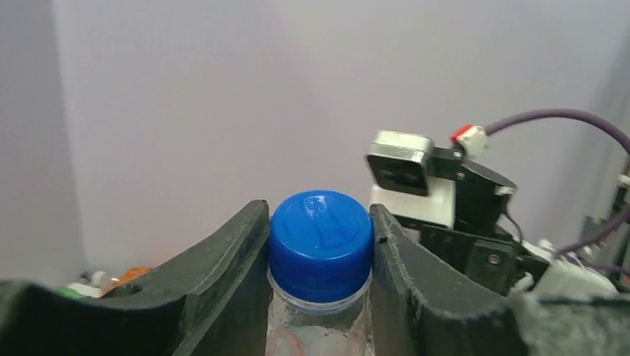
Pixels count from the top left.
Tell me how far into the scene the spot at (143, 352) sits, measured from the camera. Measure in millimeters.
53

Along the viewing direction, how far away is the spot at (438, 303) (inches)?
2.6

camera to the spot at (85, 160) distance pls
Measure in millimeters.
914

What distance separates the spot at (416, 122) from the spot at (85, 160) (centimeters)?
68.3

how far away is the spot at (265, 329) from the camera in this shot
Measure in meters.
0.125

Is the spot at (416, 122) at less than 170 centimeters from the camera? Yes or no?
yes

